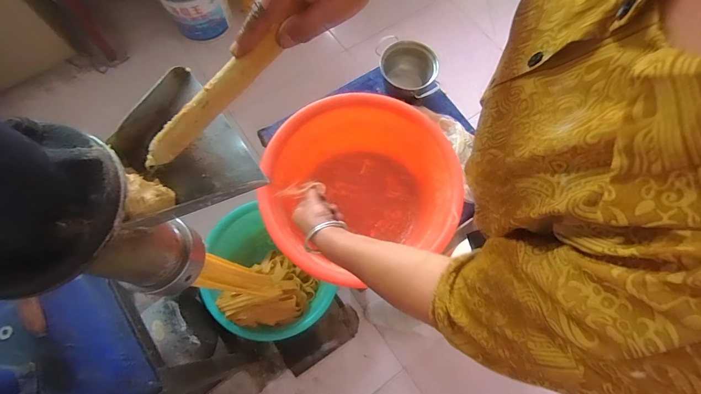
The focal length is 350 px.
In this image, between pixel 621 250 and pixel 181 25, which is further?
pixel 181 25

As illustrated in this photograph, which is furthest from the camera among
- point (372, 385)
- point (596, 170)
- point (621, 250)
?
point (372, 385)

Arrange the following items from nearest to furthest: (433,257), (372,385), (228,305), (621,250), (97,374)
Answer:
(621,250) → (433,257) → (97,374) → (228,305) → (372,385)

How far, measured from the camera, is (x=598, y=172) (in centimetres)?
20.9

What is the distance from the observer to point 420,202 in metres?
0.899

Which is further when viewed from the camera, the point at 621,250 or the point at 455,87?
the point at 455,87

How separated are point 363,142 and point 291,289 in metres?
0.495

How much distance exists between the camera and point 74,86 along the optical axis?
1.569m

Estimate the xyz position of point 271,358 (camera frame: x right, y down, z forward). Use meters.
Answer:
(-0.254, 0.523, 1.132)

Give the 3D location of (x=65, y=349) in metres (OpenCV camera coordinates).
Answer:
(-0.450, 0.241, 0.553)

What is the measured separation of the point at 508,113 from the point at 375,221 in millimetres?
614

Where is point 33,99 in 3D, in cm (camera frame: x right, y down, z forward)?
(-134.5, -41.6, 149.0)

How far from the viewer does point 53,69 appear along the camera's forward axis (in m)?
1.465

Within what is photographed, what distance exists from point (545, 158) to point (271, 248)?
1077 millimetres

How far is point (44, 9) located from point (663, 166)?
1856 millimetres

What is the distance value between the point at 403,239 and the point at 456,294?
0.510m

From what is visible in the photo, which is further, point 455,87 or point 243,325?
point 455,87

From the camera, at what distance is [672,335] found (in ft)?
0.537

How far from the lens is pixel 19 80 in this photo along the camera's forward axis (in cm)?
139.8

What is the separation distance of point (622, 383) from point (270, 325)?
0.981 metres

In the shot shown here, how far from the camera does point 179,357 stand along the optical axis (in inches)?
35.35

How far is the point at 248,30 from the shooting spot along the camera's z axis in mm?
281

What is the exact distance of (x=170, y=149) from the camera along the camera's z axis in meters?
0.312
